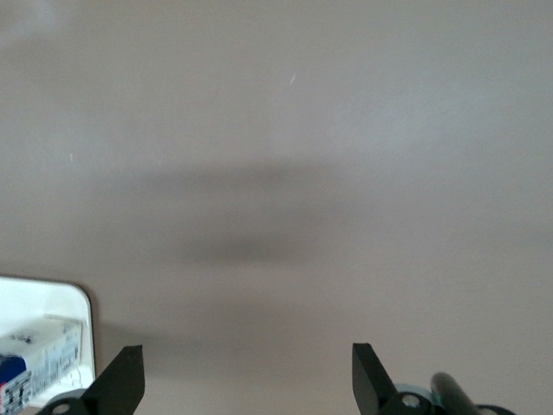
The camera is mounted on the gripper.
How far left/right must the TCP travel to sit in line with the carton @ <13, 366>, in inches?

left 11.8

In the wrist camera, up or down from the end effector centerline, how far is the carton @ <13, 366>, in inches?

down 5.7

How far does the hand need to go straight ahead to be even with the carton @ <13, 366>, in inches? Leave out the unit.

9.8

